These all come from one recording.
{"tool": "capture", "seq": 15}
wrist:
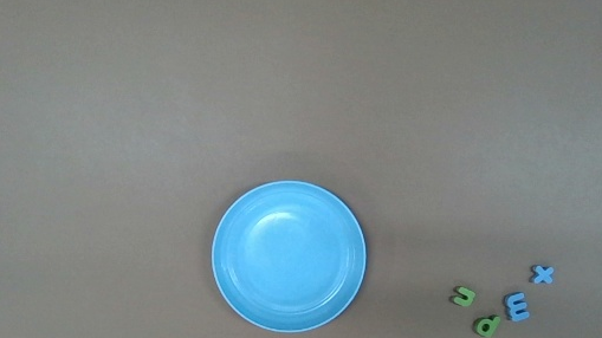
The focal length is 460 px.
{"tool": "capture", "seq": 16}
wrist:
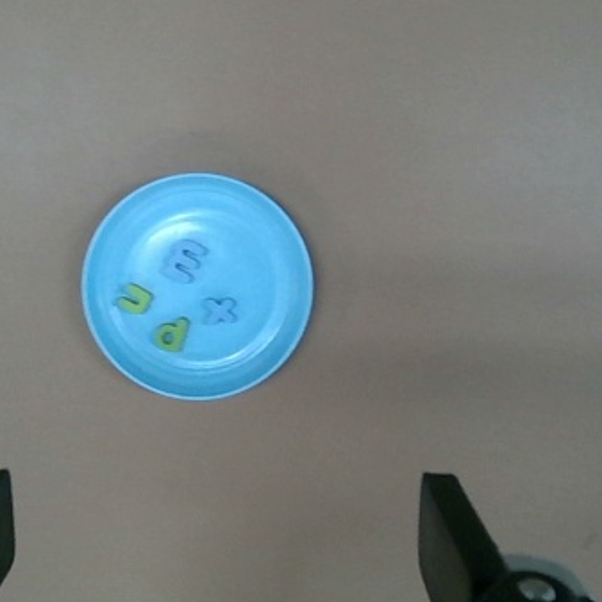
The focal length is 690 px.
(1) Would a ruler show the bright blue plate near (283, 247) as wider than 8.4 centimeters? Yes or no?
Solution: Yes
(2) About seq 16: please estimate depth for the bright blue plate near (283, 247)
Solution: Roughly 61.4 centimeters from the viewpoint.
